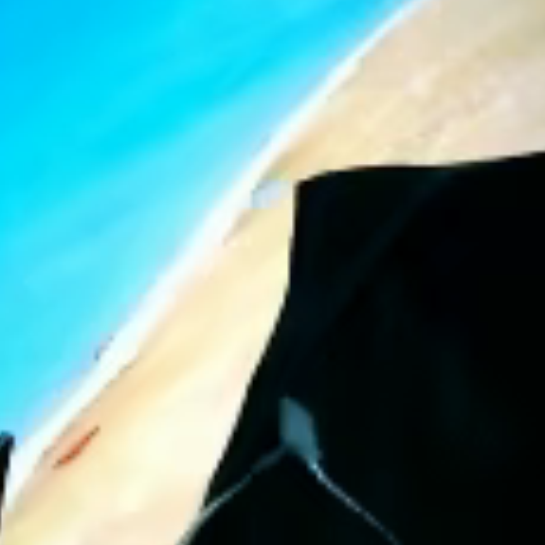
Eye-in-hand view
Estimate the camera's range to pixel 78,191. Roughly 438 mm.
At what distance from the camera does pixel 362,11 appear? Roughly 451 mm.
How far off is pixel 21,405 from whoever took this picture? Roughly 436 mm.
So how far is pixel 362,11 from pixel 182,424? Roughly 177 mm.
